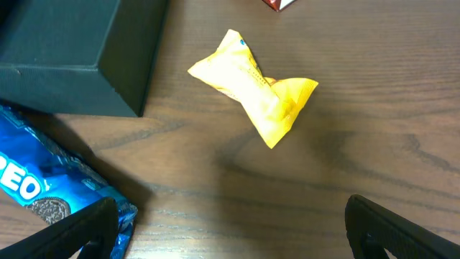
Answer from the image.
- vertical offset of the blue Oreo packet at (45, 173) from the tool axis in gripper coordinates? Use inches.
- down 1.1 inches
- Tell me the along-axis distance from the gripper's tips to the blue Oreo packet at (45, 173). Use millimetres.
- around 66 millimetres
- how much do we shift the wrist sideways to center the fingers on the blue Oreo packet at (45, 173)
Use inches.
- left 5.2 inches
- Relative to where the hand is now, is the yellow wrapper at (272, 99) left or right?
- right
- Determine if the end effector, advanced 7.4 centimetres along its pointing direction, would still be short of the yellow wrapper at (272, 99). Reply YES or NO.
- YES
